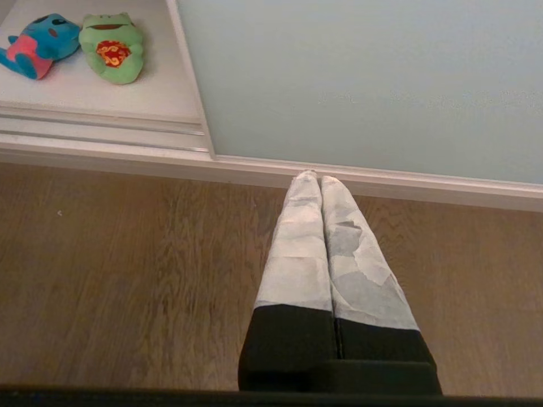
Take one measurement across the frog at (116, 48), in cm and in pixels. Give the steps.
Real span ≈ 12.4 cm
Endpoints: (82, 50), (142, 47)
Span in the image = √((142 − 82)² + (50 − 47)²) = 60 px
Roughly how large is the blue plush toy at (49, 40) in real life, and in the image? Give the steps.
Real span ≈ 16.8 cm
Endpoints: (7, 67), (76, 25)
Span in the image = √((76 − 7)² + (67 − 25)²) = 81 px
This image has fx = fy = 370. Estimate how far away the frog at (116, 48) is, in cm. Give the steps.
Distance from the camera = focal length × real span / span in the image = 370 × 12.4 / 60 = 76.5 cm
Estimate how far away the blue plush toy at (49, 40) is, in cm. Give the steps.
Distance from the camera = focal length × real span / span in the image = 370 × 16.8 / 81 = 76.7 cm
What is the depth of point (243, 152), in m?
0.712
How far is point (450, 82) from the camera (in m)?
0.513
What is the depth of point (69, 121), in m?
0.756
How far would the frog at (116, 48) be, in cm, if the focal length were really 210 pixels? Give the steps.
Distance from the camera = focal length × real span / span in the image = 210 × 12.4 / 60 = 43.4 cm
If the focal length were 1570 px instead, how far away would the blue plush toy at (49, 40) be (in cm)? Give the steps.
Distance from the camera = focal length × real span / span in the image = 1570 × 16.8 / 81 = 325.6 cm
